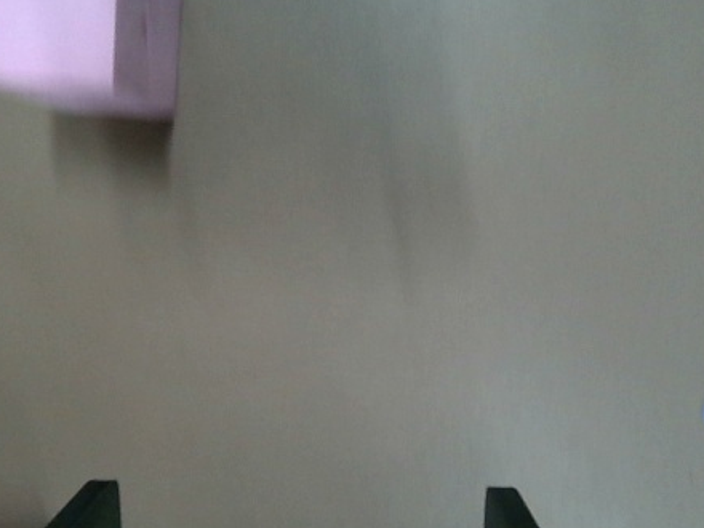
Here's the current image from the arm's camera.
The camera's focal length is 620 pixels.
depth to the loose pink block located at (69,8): 24 cm
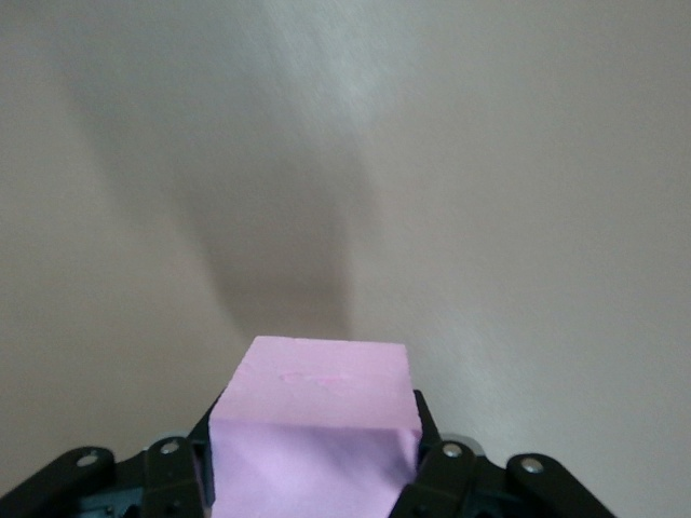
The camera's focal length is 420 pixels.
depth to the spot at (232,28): 23 cm
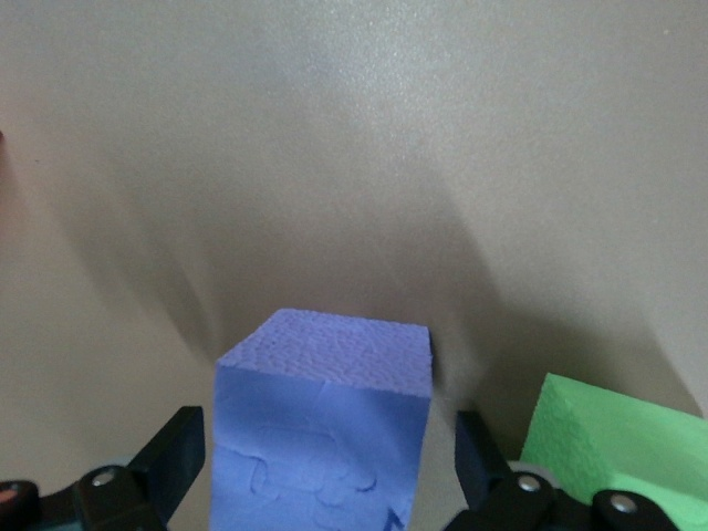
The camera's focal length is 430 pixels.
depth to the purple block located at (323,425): 12 cm
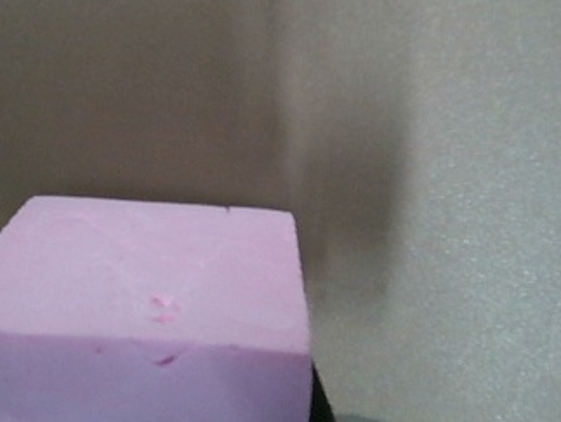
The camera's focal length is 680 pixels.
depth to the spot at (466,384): 17 cm
